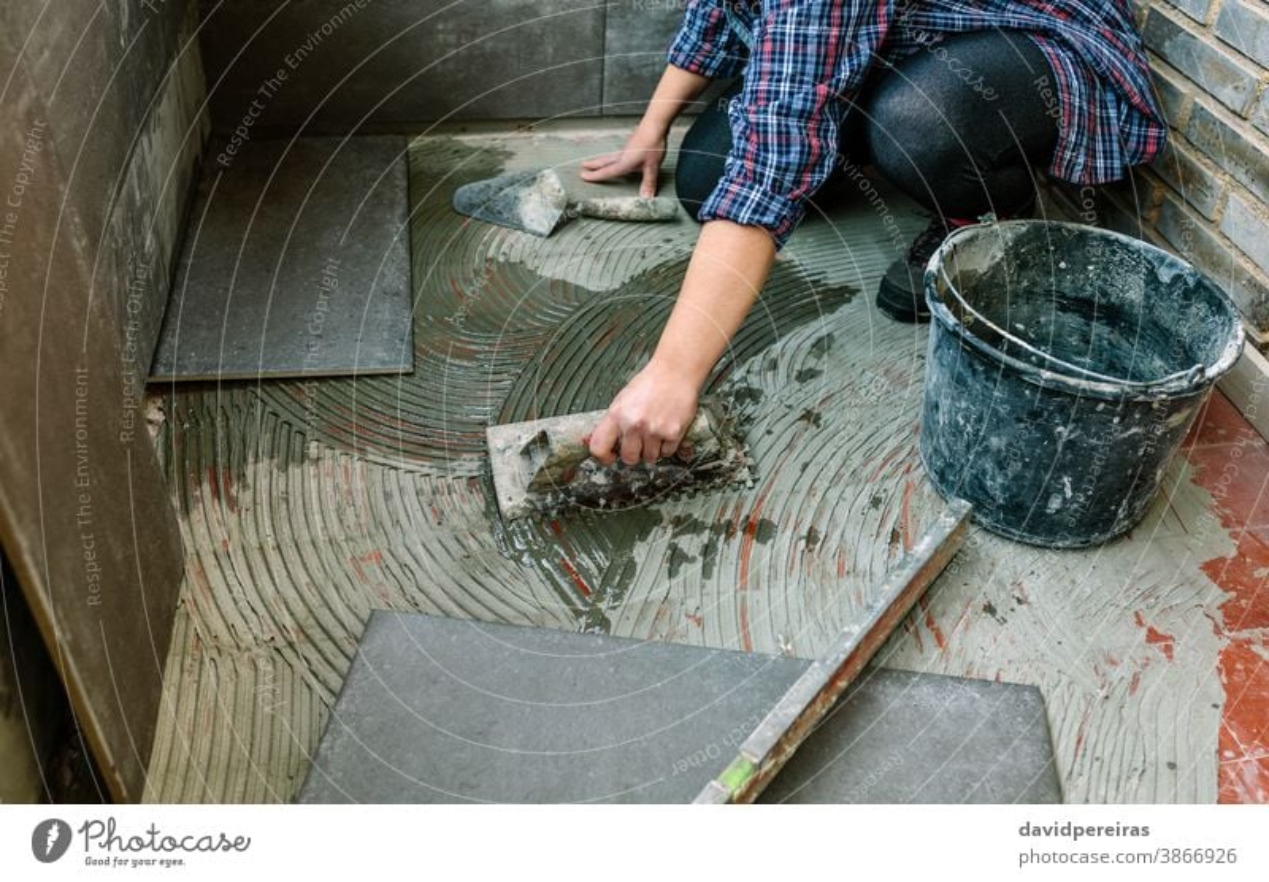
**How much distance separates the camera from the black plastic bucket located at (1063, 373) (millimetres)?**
1491 millimetres

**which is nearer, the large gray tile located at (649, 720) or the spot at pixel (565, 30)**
The large gray tile located at (649, 720)

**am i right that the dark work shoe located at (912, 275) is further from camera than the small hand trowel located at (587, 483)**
Yes

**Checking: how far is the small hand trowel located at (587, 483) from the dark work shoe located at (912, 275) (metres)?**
0.547 metres

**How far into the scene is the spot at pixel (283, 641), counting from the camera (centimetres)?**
144.1 centimetres

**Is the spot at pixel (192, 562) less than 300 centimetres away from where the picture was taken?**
Yes

